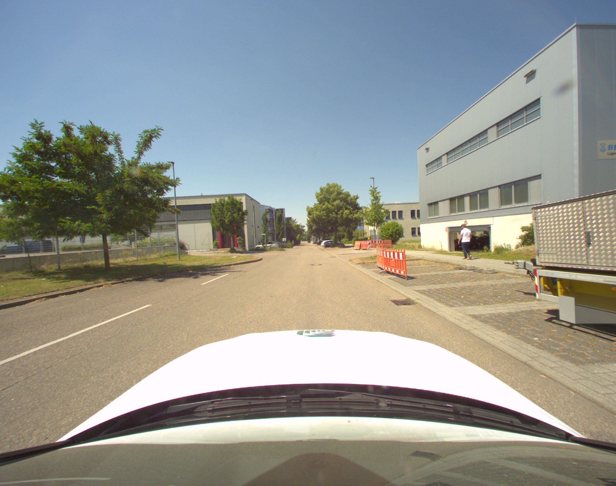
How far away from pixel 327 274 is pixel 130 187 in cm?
995

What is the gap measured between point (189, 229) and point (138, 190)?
31852mm

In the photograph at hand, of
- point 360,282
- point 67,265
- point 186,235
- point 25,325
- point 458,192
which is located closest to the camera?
point 25,325

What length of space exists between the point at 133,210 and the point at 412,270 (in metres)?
14.5

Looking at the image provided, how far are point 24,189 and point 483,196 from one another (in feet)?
91.3

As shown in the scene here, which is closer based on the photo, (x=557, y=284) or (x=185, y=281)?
(x=557, y=284)

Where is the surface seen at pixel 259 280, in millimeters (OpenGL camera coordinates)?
(-2055, -1598, -10197)

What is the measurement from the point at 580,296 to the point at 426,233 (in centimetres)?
2796

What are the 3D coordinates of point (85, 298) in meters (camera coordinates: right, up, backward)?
(-7.00, -1.74, -7.58)

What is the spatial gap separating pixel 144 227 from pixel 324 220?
31.5 metres

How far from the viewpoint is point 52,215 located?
9.90 m

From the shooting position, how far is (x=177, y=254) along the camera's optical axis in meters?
21.4

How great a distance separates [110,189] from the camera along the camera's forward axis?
10.7 m

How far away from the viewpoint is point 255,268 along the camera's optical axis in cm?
1526

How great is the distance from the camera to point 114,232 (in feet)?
36.9

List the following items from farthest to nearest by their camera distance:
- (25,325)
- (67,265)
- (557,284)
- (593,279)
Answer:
1. (67,265)
2. (25,325)
3. (557,284)
4. (593,279)

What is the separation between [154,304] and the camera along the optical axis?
21.5ft

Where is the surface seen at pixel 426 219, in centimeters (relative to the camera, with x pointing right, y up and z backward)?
(1498, 297, -2919)

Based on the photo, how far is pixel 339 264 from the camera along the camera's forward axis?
15.7 m

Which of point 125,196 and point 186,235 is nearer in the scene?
point 125,196

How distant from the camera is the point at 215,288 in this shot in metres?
8.79

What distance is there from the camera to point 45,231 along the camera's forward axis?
9.10m

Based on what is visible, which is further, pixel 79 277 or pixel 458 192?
pixel 458 192
